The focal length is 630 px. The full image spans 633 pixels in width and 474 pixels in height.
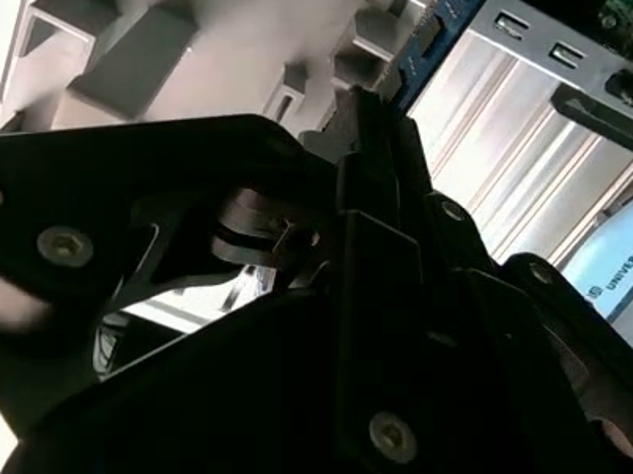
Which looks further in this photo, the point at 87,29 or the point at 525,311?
the point at 87,29

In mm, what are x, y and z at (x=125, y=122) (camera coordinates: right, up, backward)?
(-77, 46, -249)

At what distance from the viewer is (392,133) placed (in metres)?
0.148

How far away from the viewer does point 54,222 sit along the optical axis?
80mm

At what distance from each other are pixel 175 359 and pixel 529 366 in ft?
0.157

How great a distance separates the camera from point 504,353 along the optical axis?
8.8cm

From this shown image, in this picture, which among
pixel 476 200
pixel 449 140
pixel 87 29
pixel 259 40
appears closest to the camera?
pixel 87 29

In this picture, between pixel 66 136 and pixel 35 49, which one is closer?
pixel 66 136

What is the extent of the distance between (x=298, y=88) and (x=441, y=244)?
26.3 cm

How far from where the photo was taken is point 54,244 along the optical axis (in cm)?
7.7

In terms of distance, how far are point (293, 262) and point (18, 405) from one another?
5.6 cm

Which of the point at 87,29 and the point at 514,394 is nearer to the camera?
the point at 514,394

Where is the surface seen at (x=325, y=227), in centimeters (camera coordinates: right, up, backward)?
(0.2, 0.2, -11.2)

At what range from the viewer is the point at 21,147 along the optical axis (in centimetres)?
8.7

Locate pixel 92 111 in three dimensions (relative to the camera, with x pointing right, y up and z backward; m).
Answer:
(-0.089, 0.050, -0.246)

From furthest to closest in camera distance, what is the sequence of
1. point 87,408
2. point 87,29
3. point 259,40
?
point 259,40
point 87,29
point 87,408

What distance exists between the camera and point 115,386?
6.8 centimetres

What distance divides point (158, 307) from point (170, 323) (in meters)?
0.018

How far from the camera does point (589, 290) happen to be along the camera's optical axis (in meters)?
0.430

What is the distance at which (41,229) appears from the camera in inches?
3.07

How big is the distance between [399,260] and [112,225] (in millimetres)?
42

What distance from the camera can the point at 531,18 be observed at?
0.191 m

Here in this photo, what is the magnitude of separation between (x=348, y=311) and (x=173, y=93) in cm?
33.4
